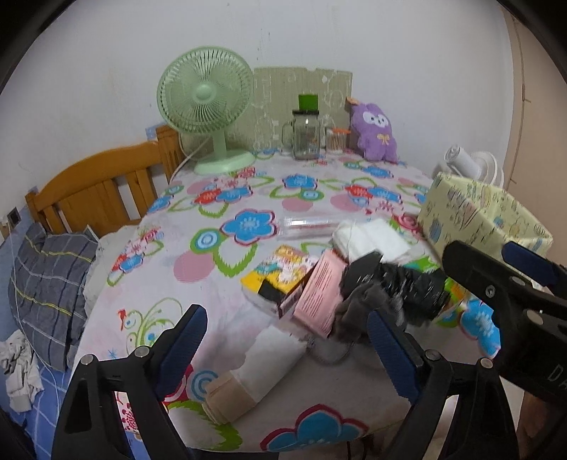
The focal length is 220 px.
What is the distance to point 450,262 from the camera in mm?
87

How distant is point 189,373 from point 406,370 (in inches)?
6.61

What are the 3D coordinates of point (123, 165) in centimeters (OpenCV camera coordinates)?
(-55.5, -27.9, 55.2)

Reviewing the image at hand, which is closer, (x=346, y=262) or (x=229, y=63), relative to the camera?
(x=346, y=262)

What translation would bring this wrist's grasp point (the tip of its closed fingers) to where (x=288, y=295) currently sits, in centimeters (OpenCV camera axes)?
(0.3, 1.0, 6.7)

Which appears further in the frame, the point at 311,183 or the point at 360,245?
the point at 311,183

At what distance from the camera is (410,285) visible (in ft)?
0.570

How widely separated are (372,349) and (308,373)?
0.200ft

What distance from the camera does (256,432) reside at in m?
0.116

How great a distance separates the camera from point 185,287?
229 millimetres

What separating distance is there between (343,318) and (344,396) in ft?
0.212

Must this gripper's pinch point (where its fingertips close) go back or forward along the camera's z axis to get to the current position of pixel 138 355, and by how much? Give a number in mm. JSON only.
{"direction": "back", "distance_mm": 67}

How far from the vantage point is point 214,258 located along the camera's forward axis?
0.869 feet

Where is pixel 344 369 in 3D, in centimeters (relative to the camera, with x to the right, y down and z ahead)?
(4.9, 10.1, 15.5)

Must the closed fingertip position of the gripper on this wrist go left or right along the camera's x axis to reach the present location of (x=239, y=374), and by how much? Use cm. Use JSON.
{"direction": "left", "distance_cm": 3.5}

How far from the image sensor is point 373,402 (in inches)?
5.09

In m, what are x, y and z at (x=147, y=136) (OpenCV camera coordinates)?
(-0.457, -0.365, 0.543)

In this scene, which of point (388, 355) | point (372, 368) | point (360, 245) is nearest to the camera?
point (388, 355)

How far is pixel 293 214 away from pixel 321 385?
0.253m

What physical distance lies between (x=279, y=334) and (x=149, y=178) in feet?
2.350

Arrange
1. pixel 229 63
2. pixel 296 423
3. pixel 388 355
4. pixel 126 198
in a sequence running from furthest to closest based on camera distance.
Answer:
pixel 126 198 > pixel 229 63 > pixel 296 423 > pixel 388 355

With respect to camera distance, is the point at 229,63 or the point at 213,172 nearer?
the point at 229,63

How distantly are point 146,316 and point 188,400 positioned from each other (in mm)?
108

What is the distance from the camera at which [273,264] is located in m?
0.219

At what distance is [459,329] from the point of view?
0.166 meters

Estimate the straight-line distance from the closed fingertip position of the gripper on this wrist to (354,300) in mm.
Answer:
57

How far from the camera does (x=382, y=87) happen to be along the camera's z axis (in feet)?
1.799
